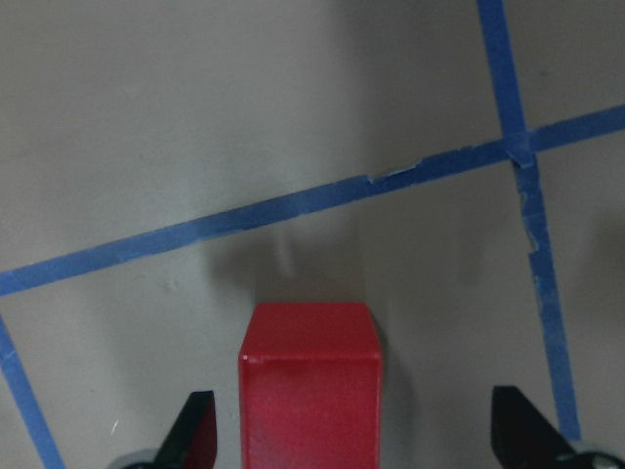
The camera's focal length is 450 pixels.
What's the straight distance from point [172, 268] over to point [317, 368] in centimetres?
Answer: ~8.2 cm
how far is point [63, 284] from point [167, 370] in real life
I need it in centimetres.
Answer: ~5.8 cm
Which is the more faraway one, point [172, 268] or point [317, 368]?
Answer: point [172, 268]
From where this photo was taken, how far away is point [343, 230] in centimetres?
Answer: ~19.2 cm
